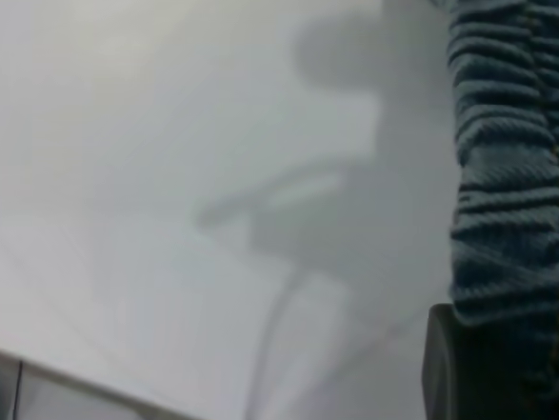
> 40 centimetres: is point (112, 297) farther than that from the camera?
No
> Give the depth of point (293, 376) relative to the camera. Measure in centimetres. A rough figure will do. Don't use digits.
Thirty-two centimetres
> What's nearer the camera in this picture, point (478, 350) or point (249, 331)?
Point (478, 350)
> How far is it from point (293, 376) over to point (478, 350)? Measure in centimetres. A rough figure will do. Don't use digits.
Twenty-two centimetres
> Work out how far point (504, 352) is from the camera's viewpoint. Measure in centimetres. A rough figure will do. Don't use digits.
Twelve centimetres
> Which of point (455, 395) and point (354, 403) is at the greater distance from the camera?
Point (354, 403)
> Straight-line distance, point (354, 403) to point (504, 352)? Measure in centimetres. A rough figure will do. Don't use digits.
Twenty-one centimetres
